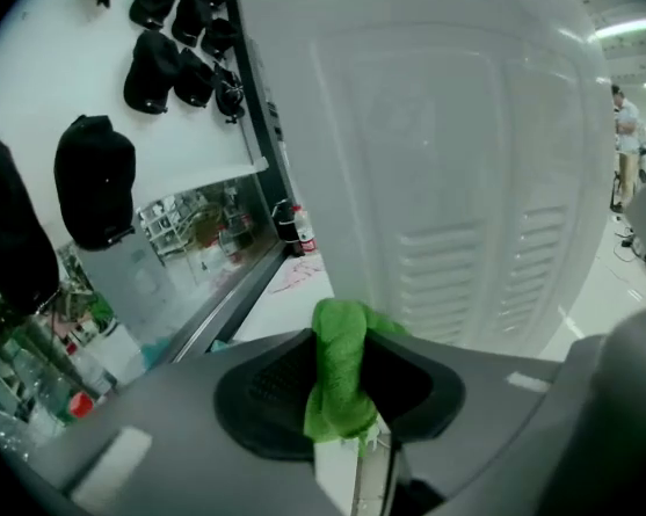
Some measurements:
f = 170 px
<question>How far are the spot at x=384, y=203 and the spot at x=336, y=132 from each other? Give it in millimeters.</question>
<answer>About 38 mm.</answer>
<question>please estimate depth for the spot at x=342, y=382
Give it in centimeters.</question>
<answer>About 8.6 cm.</answer>
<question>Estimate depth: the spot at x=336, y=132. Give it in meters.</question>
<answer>About 0.062 m.</answer>
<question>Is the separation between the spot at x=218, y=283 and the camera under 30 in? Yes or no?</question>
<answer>Yes.</answer>
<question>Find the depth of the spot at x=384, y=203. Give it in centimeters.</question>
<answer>About 7.5 cm.</answer>
